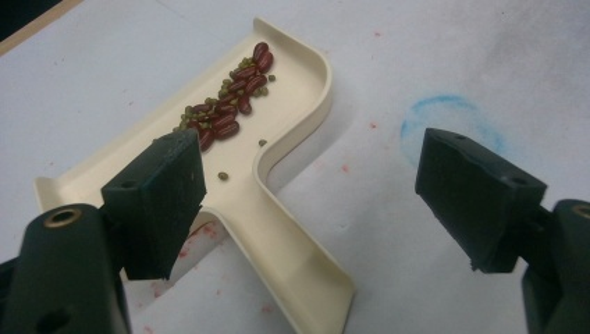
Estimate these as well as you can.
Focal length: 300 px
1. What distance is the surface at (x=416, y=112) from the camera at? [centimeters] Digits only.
16.0
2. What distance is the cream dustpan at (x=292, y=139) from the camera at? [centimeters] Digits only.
16.3
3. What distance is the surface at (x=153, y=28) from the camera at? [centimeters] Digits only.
26.7
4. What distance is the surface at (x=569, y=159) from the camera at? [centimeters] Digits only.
13.0
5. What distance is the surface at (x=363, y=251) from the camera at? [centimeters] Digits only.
13.3
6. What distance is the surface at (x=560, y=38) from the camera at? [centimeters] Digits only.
16.0
